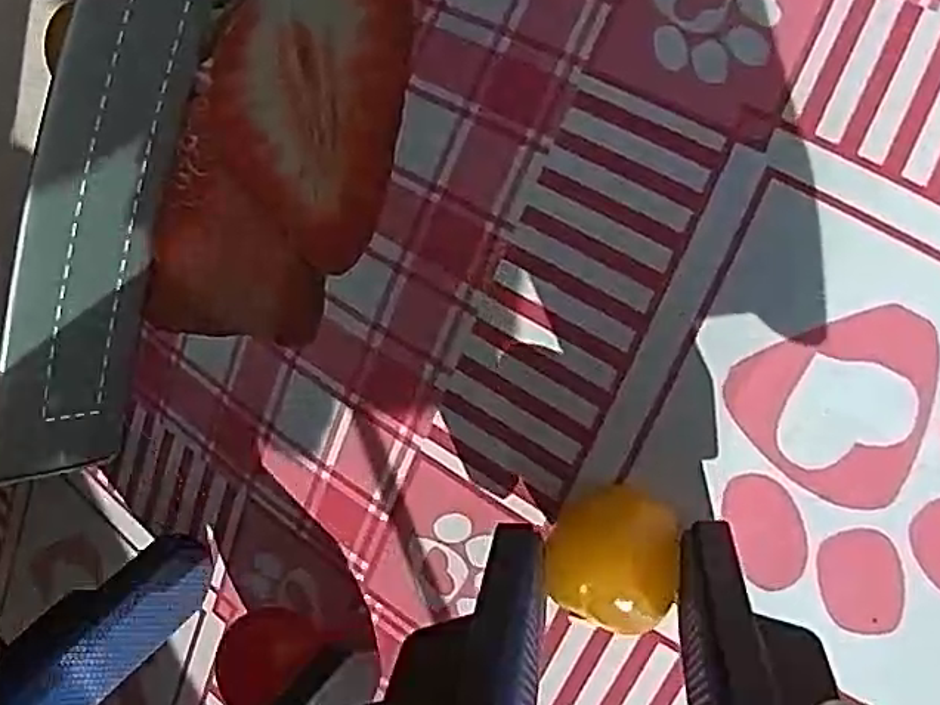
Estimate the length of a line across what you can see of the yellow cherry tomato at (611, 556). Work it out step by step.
True span ≈ 2.1 cm
Edges: (609, 629), (614, 483)
Span in the image = √((614 - 609)² + (629 - 483)²) = 146 px
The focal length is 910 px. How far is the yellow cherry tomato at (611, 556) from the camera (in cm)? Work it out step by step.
Distance from the camera = focal length · true span / span in the image = 910 · 2.1 / 146 = 13.1 cm
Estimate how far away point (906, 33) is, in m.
0.118
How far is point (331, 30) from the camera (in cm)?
15.4
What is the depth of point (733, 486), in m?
0.129
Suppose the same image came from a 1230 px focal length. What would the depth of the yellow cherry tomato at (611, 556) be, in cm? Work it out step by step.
Distance from the camera = focal length · true span / span in the image = 1230 · 2.1 / 146 = 17.7 cm
